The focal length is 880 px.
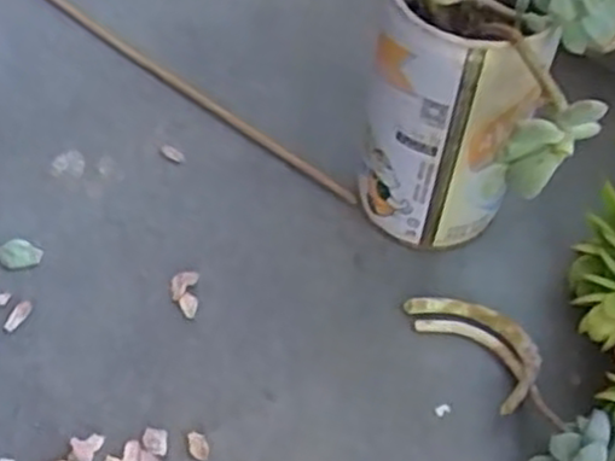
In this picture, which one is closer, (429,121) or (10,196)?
(429,121)

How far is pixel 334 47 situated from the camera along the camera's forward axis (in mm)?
466

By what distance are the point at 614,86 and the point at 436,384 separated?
201 millimetres

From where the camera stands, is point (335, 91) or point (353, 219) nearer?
point (353, 219)

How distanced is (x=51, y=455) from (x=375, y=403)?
0.420ft

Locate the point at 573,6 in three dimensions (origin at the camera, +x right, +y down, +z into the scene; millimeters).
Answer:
(85, -71, 286)

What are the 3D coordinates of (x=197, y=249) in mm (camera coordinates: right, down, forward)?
(-49, 8, 388)

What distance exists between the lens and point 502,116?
33.2 cm

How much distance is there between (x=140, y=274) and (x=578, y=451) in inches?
7.51

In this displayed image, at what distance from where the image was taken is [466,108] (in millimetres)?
328

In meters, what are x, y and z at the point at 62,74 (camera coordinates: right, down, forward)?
(-0.126, -0.080, 0.450)

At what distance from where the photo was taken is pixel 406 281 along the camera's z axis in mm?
387

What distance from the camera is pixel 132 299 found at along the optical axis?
374 millimetres

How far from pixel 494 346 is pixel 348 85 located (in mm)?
159

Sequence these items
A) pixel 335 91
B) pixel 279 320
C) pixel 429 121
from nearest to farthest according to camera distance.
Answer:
1. pixel 429 121
2. pixel 279 320
3. pixel 335 91

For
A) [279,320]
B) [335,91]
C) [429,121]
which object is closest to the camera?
[429,121]

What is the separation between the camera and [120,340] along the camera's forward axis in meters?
0.36

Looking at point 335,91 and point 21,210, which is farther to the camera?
point 335,91

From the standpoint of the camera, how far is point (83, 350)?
0.36 meters

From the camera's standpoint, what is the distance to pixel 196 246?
38.9 cm

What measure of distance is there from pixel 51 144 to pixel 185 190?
0.07m

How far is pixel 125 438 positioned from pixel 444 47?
187 mm

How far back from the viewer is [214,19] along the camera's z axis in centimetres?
48.2
